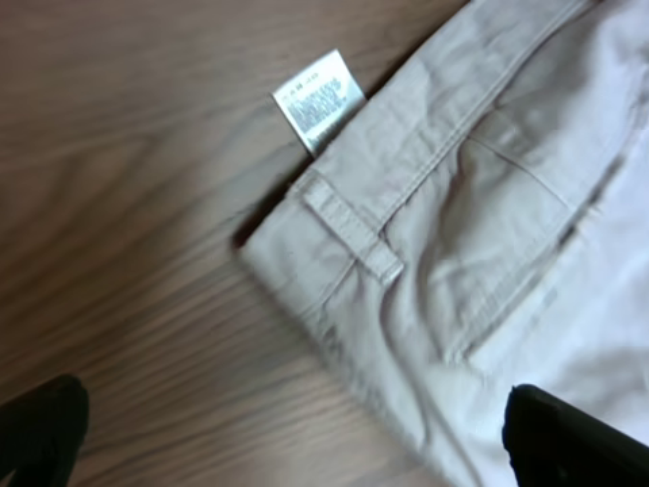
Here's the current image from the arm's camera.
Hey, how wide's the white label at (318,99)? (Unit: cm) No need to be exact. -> 4 cm
